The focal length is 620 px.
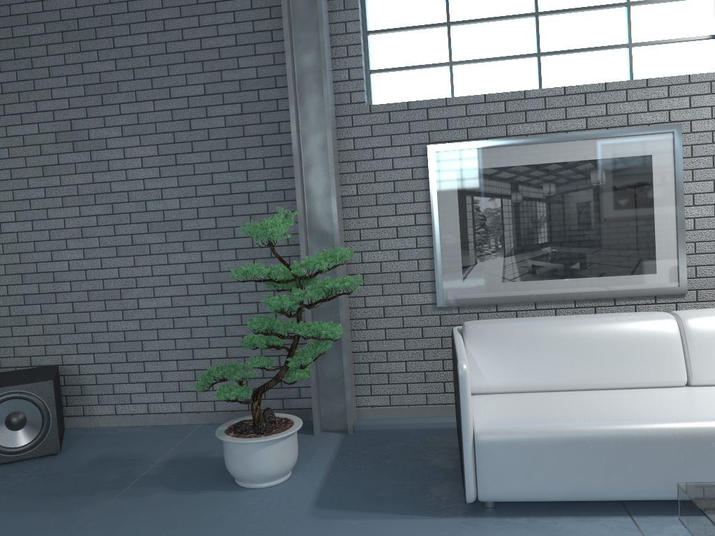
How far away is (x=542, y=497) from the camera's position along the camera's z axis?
8.33ft

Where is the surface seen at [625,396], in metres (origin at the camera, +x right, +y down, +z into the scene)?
(1.24, 0.60, 2.87)

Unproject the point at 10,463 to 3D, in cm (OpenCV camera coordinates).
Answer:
(-205, 115, 366)

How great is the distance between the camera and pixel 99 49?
4.07 m

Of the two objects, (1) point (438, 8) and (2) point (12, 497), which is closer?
(2) point (12, 497)

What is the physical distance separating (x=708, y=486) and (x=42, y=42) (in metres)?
4.45

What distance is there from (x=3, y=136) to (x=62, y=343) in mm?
1464

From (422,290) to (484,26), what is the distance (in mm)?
1729

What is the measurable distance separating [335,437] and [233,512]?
1.02m

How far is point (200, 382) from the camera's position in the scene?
319 centimetres

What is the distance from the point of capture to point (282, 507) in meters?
2.82

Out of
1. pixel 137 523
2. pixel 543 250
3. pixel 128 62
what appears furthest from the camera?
pixel 128 62

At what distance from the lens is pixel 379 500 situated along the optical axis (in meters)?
2.82

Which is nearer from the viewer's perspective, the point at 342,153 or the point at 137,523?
the point at 137,523

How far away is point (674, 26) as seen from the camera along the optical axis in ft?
12.5

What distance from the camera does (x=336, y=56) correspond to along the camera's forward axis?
388cm

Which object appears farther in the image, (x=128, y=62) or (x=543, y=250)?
(x=128, y=62)

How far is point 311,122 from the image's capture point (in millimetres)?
3715

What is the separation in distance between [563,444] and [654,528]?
44cm

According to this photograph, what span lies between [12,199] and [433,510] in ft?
11.3

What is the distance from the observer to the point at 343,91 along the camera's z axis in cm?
389

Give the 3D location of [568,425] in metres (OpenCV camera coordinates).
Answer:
(0.86, 0.64, 2.53)

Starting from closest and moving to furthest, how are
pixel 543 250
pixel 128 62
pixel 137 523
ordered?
1. pixel 137 523
2. pixel 543 250
3. pixel 128 62
